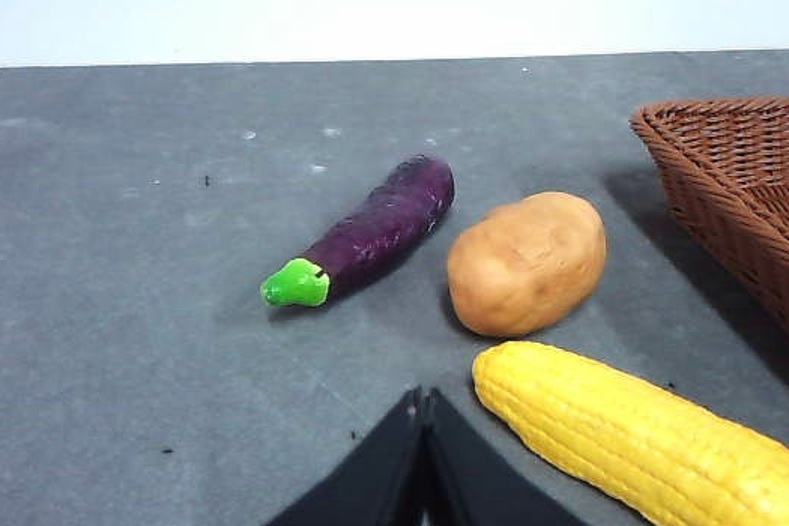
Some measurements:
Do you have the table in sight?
yes
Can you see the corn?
yes
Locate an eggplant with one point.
x=368, y=230
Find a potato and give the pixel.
x=526, y=260
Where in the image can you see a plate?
not in this picture
